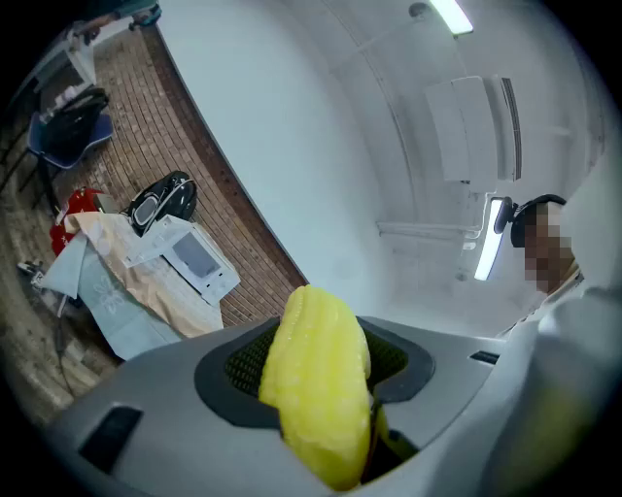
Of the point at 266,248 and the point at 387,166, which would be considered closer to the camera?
the point at 266,248

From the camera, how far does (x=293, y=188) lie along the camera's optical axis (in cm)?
116.1

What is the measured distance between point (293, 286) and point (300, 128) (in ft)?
4.989

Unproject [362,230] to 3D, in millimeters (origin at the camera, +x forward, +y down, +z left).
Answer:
(1840, -216, -659)

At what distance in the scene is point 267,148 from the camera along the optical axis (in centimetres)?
95.7

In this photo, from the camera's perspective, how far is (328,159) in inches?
51.15

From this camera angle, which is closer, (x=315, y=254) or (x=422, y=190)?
(x=315, y=254)

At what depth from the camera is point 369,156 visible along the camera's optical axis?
5.468 feet

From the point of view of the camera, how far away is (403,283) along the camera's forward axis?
116.15 inches

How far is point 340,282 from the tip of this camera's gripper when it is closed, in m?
1.727

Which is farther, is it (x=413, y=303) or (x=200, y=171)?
(x=413, y=303)

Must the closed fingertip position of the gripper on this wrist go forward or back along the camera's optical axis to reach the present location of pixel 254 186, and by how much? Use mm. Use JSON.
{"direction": "forward", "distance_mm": 860}

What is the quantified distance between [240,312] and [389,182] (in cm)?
233.0

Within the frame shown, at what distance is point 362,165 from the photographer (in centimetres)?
161.6

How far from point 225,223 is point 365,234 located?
1.631m

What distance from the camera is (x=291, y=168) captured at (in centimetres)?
110.5

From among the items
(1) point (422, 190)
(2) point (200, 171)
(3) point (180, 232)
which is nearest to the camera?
(3) point (180, 232)

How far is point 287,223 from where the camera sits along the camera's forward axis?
1.189 m

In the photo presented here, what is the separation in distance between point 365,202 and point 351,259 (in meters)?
0.759

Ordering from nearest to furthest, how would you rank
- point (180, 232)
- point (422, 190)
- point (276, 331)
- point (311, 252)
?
point (276, 331), point (180, 232), point (311, 252), point (422, 190)

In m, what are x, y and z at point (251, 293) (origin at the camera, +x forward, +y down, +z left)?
(1.242, 0.423, 0.551)

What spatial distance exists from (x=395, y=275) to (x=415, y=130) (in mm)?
2605

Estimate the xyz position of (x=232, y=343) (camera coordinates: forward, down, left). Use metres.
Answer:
(0.066, 0.052, 0.043)

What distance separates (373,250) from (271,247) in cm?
151.1

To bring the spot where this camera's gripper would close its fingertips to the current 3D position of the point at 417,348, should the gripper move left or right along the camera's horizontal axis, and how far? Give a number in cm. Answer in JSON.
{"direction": "right", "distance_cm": 4.4}

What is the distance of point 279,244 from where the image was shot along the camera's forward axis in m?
1.325

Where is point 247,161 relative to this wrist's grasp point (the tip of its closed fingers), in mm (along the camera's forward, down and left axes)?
(789, -657, 463)
